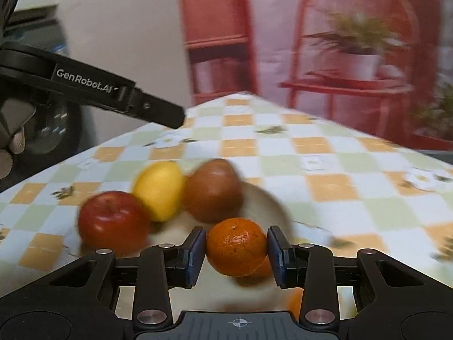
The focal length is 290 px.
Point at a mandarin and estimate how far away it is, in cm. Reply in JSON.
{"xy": [235, 246], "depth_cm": 13.6}
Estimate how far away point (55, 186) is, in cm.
37.1
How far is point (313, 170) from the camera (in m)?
0.362
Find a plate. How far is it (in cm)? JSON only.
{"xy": [216, 291], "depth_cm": 21.2}
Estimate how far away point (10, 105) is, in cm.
13.8
